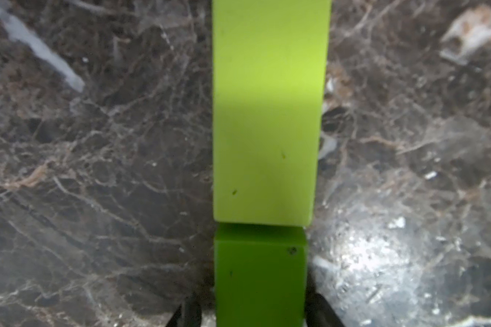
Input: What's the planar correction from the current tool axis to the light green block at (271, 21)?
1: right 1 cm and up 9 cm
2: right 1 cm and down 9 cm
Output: 1
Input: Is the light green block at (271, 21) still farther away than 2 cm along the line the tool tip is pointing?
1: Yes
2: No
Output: 2
